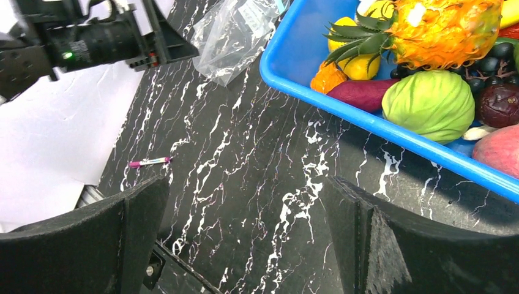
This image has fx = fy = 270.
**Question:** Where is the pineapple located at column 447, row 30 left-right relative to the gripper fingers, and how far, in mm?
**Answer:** About 199 millimeters to the right, I think.

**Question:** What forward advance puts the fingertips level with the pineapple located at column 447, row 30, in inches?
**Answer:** The pineapple located at column 447, row 30: 6.8 inches.

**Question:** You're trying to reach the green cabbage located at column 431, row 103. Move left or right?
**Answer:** Easy: right.

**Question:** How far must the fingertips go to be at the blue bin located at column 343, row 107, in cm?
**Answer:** The gap is 20.4 centimeters.

